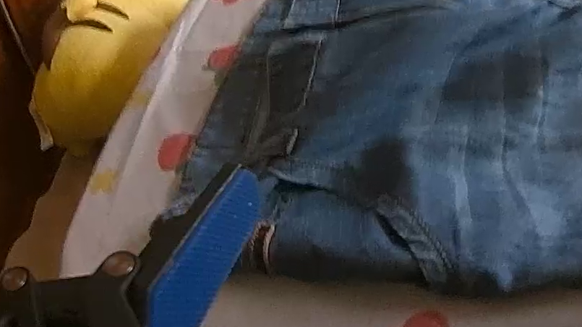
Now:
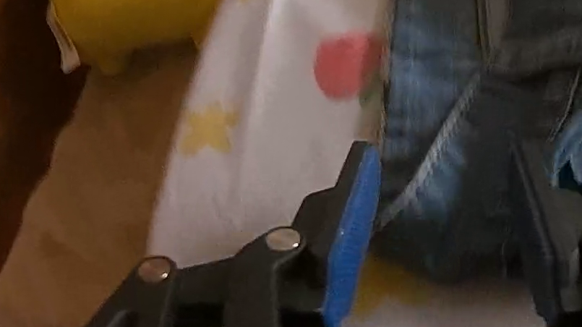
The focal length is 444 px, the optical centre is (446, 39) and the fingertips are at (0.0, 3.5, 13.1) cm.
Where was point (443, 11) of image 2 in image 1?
[231, 120]
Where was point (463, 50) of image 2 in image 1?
[232, 144]
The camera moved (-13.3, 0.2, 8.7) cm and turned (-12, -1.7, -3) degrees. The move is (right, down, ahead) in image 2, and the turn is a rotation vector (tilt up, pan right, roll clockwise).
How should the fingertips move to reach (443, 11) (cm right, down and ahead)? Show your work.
Same point in image 1: (231, 120)
Lens distortion: too large to triangulate
Depth ≈ 18.4 cm
Right of the camera = (x - centre x) * depth / focal length = (443 - 446) * 18.4 / 444 = -0.1 cm
Down from the camera = (y - centre y) * depth / focal length = (11 - 39) * 18.4 / 444 = -1.2 cm
From the fingertips = (right, down, depth) - fingertips = (-0.1, -1.2, 18.4) - (0.0, 3.5, 13.1) = (-0.1, -4.7, 5.3) cm
If I closed now, would that point be between the fingertips? no
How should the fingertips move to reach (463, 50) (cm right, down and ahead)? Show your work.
Same point in image 1: (232, 144)
Lens distortion: too large to triangulate
Depth ≈ 17.1 cm
Right of the camera = (x - centre x) * depth / focal length = (463 - 446) * 17.1 / 444 = 0.7 cm
Down from the camera = (y - centre y) * depth / focal length = (50 - 39) * 17.1 / 444 = 0.4 cm
From the fingertips = (right, down, depth) - fingertips = (0.7, 0.4, 17.1) - (0.0, 3.5, 13.1) = (0.7, -3.1, 4.0) cm
If I closed now, would that point be between the fingertips? no
